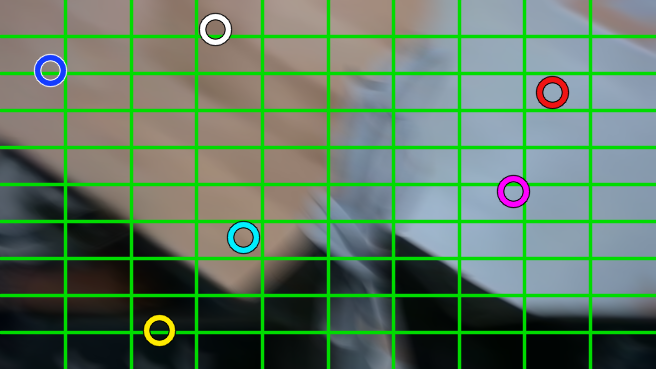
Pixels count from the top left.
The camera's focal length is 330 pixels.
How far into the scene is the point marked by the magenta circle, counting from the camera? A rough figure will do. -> 8 inches.
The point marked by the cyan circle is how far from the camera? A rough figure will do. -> 11 inches.
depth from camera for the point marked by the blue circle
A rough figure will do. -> 11 inches.
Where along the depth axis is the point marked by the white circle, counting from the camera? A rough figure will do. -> 9 inches.
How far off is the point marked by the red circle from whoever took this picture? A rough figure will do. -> 7 inches.
